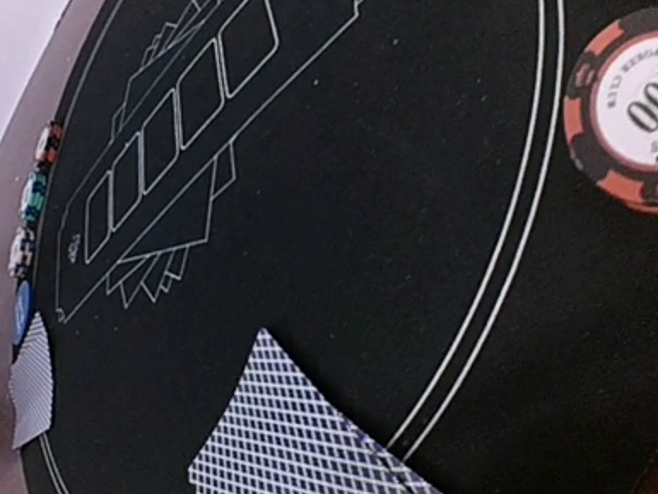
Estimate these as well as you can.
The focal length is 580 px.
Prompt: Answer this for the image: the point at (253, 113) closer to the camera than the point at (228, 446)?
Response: Nope

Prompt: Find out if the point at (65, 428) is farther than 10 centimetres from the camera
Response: Yep

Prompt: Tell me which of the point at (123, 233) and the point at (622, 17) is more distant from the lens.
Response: point at (123, 233)

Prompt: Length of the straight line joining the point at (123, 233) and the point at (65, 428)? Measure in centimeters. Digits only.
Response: 11.5

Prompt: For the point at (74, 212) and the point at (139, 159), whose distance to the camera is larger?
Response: point at (74, 212)

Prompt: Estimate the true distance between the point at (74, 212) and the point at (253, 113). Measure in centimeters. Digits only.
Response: 18.9

